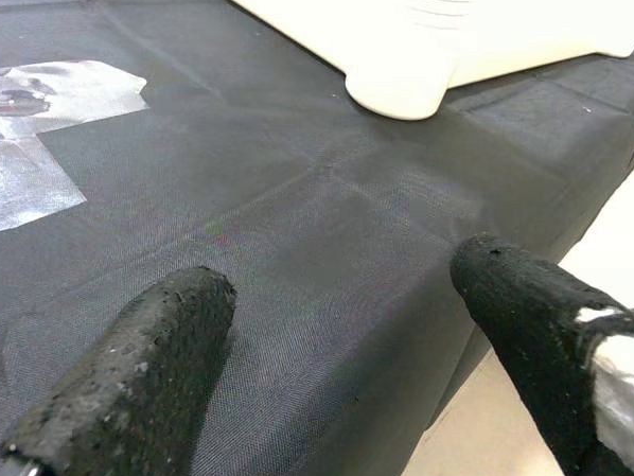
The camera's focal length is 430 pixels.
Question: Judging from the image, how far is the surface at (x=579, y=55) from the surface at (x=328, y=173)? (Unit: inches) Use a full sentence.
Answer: The estimated distance from the surface at (x=328, y=173) to the surface at (x=579, y=55) is 12.9 in.

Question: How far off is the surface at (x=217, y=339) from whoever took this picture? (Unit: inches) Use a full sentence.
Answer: The distance from the camera to the surface at (x=217, y=339) comes out to 3.8 in.

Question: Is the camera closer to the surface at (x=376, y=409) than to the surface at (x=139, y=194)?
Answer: yep

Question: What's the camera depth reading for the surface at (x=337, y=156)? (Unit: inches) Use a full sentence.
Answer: Measured from the camera, the surface at (x=337, y=156) is 7.6 in away.

